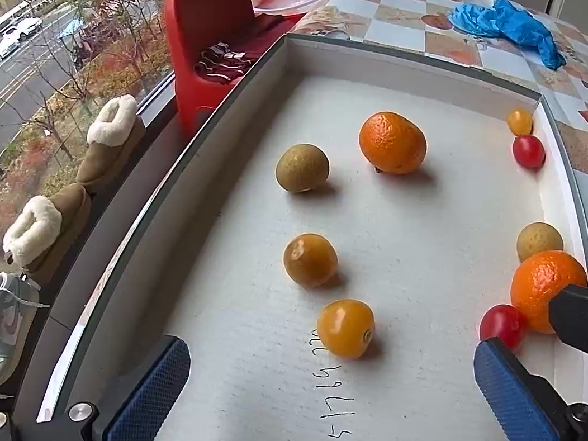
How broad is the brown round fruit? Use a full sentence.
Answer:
The brown round fruit has a width of 2.7 cm.
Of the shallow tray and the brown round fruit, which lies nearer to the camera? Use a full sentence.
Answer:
Between the shallow tray and the brown round fruit, the lens is nearest to the brown round fruit.
